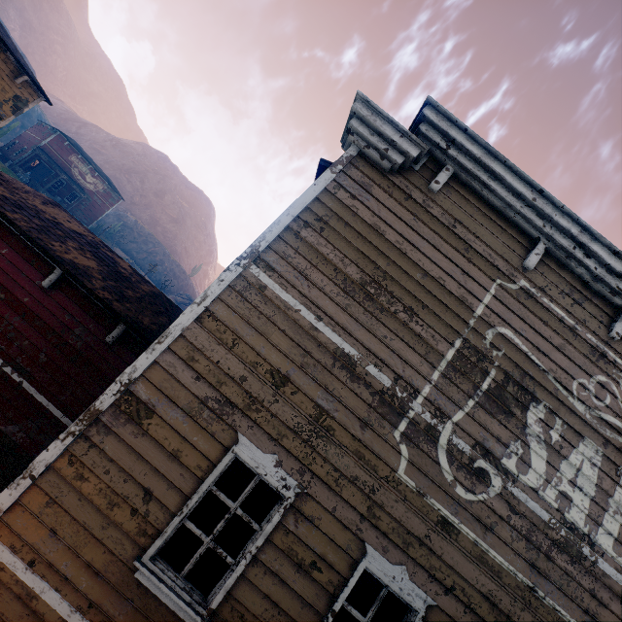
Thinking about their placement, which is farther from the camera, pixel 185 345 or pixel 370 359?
pixel 370 359

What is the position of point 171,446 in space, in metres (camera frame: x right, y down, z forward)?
(-1.63, 1.58, 3.63)

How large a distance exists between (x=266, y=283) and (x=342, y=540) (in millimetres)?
3286

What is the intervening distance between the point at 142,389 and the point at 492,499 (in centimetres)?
464

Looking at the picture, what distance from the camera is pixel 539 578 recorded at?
12.9ft

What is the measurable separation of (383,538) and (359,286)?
3.18 metres

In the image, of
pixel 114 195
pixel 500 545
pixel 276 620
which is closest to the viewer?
pixel 276 620

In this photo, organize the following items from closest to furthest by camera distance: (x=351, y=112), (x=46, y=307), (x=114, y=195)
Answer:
(x=351, y=112), (x=46, y=307), (x=114, y=195)

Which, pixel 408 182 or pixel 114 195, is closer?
pixel 408 182

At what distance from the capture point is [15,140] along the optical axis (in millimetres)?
39250

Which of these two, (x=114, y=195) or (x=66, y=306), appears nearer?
(x=66, y=306)

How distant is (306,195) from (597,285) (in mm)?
4780

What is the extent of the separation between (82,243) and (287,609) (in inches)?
341

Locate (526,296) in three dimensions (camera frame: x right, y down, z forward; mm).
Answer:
(3323, -218, 4801)

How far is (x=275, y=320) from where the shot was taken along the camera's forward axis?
13.5 ft

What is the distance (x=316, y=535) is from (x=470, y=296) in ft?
12.5

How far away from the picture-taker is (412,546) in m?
3.78

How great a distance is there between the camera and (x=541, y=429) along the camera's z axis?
436 cm

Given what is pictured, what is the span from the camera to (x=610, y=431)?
4516 mm

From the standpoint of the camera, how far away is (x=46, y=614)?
10.3ft

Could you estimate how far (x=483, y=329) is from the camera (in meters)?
4.56

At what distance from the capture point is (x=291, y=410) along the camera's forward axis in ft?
12.8

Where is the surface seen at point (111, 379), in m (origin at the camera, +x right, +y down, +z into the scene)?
(-4.05, 1.39, 6.31)
